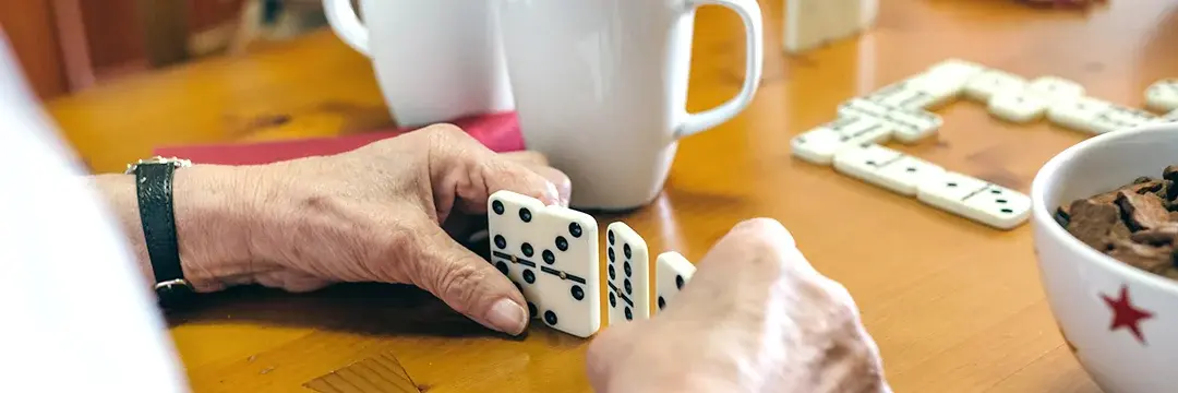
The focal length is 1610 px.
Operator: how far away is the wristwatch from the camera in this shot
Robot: The camera is 669 mm from the wristwatch.
